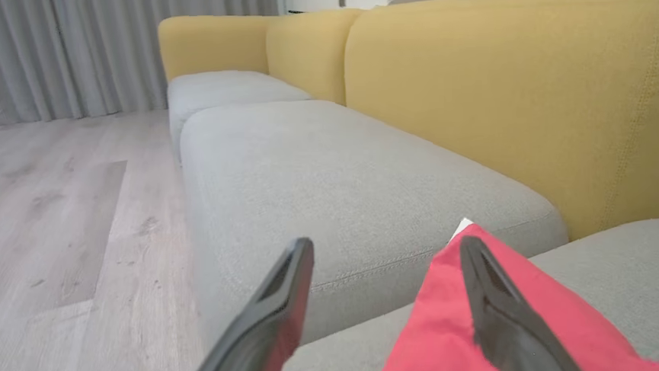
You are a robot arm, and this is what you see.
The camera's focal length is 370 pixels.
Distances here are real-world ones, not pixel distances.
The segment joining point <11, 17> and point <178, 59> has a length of 129 centimeters.
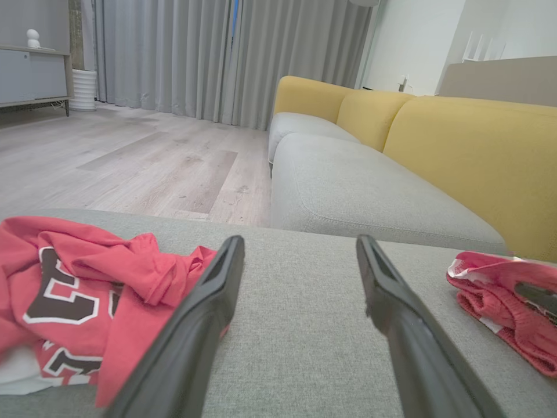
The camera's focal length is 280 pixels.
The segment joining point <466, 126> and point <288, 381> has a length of 110 centimeters.
